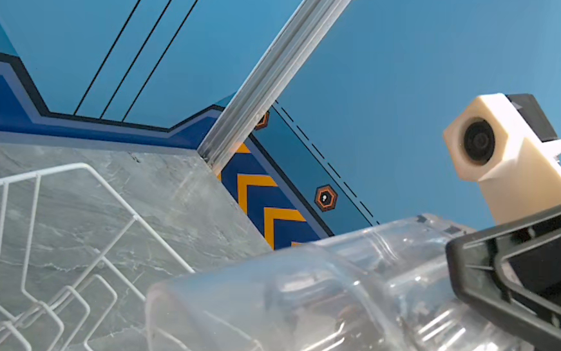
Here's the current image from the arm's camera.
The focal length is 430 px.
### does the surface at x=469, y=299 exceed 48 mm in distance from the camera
yes

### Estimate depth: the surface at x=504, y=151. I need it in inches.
7.2 in

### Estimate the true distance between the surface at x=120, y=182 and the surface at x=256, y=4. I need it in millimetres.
314 mm

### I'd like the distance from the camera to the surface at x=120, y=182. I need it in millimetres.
645 mm

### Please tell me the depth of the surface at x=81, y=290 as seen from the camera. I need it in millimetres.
477 mm

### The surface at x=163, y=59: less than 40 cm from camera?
no

